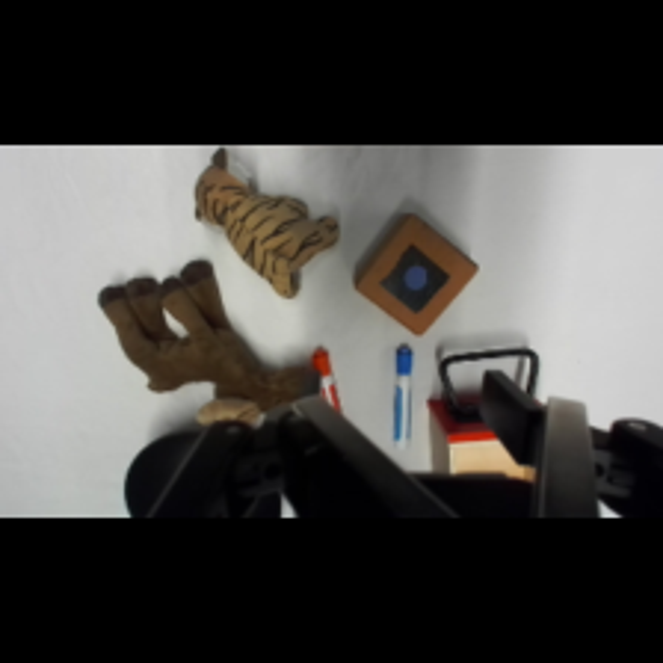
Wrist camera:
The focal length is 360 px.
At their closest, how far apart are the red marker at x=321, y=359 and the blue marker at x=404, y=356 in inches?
2.6
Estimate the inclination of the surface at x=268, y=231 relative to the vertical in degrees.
64
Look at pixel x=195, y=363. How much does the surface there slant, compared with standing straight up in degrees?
86
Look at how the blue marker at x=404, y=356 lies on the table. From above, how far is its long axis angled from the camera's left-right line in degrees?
87
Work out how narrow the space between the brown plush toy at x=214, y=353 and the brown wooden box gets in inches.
3.9
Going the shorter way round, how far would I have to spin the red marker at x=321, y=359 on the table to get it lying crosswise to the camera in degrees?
75
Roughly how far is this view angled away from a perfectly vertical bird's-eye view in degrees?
16
